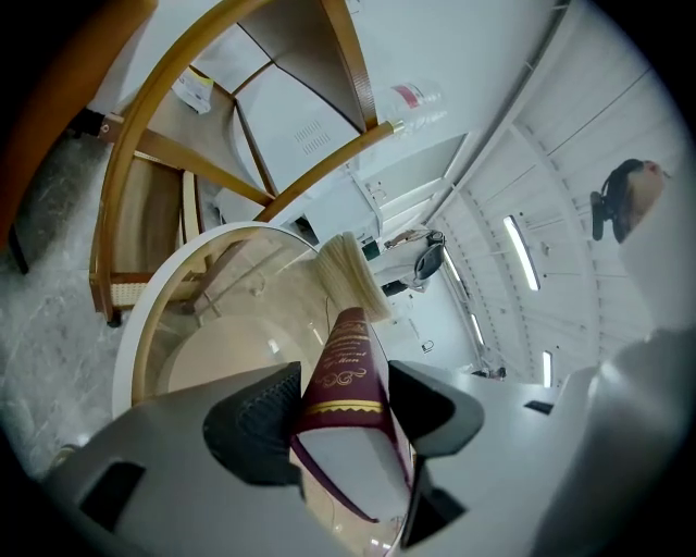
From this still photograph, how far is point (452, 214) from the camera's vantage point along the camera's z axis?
4.035 m

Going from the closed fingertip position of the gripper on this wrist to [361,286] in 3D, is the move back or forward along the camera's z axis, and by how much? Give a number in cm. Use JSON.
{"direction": "forward", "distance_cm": 19.6}

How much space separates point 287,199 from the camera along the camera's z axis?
0.804 feet

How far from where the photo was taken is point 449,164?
2479 mm

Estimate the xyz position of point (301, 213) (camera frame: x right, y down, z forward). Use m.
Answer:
(-0.463, -0.655, 1.545)

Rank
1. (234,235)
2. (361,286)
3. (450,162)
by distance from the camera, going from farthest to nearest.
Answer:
(450,162) > (361,286) > (234,235)

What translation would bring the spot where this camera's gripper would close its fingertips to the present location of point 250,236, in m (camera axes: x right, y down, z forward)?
(-0.149, -0.115, 0.103)

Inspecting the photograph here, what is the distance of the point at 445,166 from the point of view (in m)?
2.591

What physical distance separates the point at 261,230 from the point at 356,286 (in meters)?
0.190

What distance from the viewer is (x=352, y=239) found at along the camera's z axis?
1.028 feet

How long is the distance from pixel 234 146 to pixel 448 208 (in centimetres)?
520.0

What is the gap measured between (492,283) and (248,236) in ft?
17.175

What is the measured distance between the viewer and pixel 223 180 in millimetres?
172

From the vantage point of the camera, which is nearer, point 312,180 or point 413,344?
point 312,180

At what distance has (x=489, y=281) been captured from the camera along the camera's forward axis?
11.940 ft

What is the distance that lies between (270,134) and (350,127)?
0.400 m

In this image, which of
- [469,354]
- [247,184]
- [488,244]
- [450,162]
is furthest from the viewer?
[469,354]

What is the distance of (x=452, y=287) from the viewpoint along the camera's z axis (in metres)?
5.052

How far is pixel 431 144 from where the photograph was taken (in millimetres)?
1405

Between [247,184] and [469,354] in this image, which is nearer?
[247,184]

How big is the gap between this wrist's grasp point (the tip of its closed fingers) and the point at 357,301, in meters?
0.205

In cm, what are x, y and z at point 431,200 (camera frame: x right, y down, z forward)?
(242.8, -228.6, 421.2)

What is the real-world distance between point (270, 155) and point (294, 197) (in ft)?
2.118

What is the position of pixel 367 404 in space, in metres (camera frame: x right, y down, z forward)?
(0.009, 0.058, 0.065)

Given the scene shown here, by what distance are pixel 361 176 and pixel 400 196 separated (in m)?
2.012

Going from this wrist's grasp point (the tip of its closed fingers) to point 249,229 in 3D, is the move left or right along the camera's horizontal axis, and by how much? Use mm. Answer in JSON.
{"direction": "left", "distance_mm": 139}
